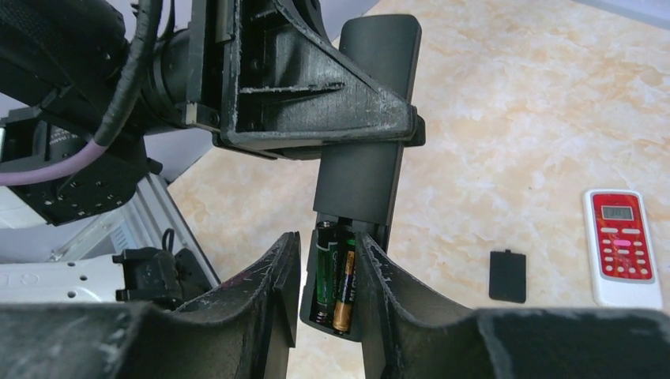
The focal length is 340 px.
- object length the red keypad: 9 centimetres.
